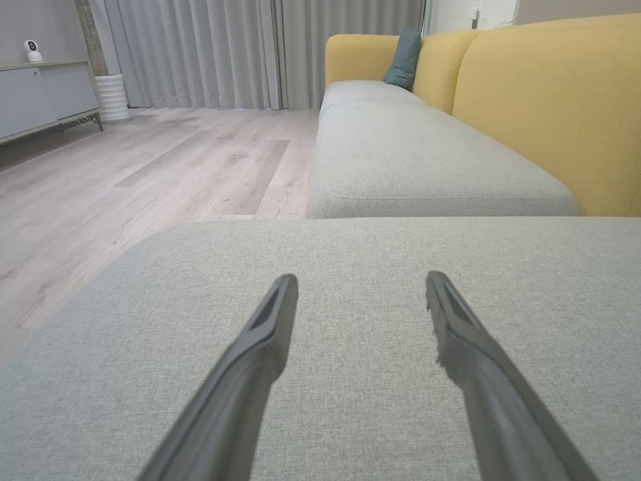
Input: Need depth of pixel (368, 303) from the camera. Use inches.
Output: 11.3 inches
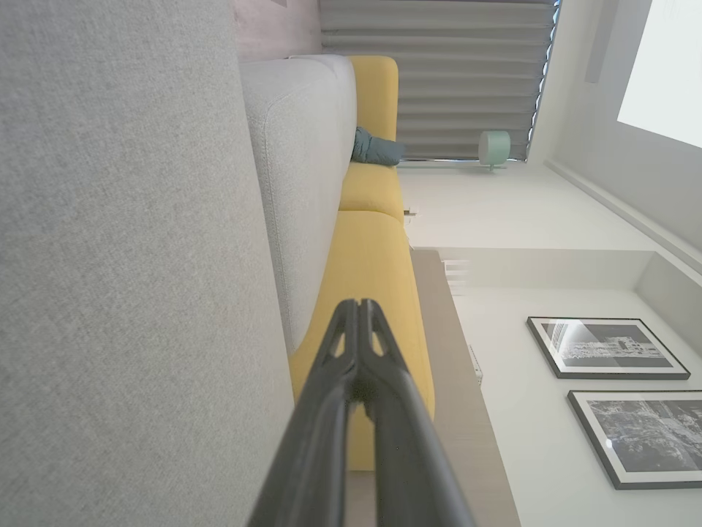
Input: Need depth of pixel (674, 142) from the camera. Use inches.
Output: 87.2 inches
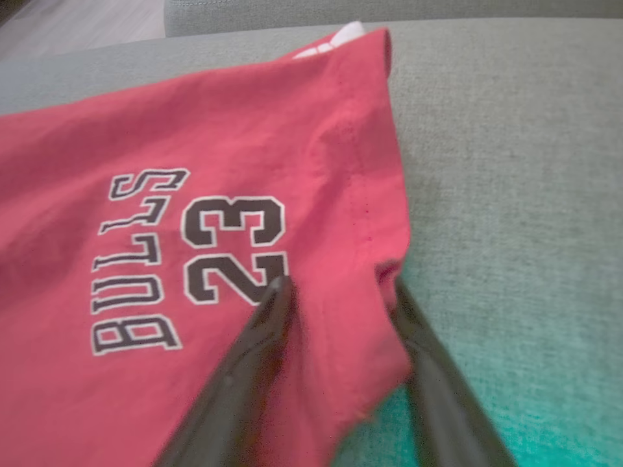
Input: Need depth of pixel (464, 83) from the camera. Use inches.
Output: 5.2 inches
